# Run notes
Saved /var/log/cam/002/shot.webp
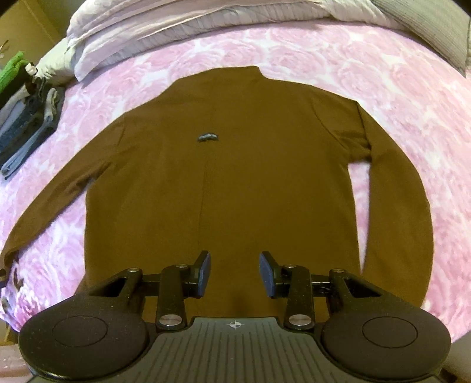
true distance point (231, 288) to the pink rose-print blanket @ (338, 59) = 19.9 in.
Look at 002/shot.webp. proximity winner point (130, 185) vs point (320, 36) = Point (130, 185).
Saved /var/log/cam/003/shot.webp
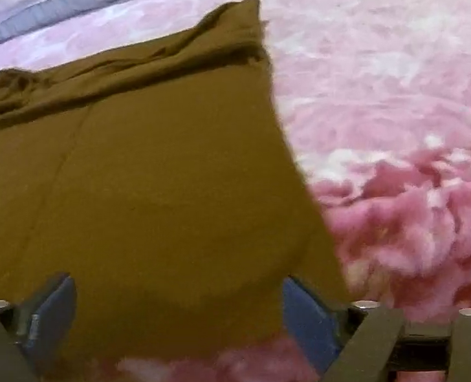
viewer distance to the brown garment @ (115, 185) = 14.4 in.
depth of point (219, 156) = 14.3 in.
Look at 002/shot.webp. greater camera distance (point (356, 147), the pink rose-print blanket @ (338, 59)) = The pink rose-print blanket @ (338, 59).
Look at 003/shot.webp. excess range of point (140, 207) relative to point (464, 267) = 2.6 in.
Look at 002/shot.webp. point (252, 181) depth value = 11.3 in.
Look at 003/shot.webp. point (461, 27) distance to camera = 18.5 in.
